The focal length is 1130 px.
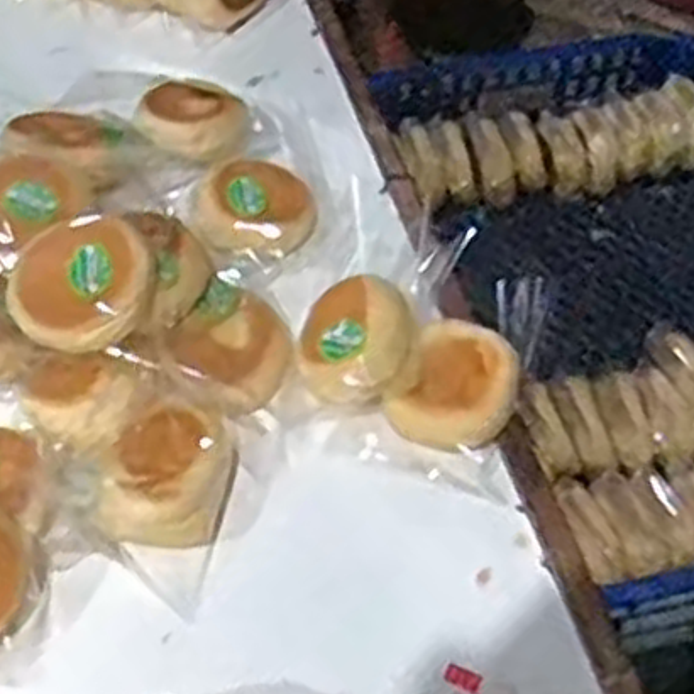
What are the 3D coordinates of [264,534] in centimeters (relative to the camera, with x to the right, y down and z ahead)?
(-5.2, 11.7, 71.3)

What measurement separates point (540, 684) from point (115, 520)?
26.5 centimetres

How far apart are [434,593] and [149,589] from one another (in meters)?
0.173

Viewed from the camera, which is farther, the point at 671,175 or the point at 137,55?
the point at 671,175

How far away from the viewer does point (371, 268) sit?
81.7 centimetres

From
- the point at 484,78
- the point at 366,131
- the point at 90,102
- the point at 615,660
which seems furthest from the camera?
the point at 484,78

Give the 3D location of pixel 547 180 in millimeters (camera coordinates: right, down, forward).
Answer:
(213, -179, 1214)

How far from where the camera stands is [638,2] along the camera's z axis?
1.533 meters

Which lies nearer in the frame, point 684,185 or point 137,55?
point 137,55

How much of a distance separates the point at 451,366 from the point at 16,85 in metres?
0.445

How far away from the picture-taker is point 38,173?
751mm

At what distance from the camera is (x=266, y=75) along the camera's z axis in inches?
38.06

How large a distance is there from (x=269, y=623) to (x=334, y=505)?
87 mm

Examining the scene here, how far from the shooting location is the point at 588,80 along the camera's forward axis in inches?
48.36

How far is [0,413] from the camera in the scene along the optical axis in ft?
2.458

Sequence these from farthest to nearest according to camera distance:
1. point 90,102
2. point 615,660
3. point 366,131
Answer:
point 366,131
point 90,102
point 615,660

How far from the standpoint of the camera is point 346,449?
744mm

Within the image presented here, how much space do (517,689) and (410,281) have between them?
0.284 m

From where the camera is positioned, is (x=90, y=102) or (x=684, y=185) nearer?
(x=90, y=102)

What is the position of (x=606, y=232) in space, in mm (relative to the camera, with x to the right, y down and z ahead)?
(270, -120, 1197)

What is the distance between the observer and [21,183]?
29.31 inches

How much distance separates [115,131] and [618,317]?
0.495 metres

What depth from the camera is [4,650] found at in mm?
654
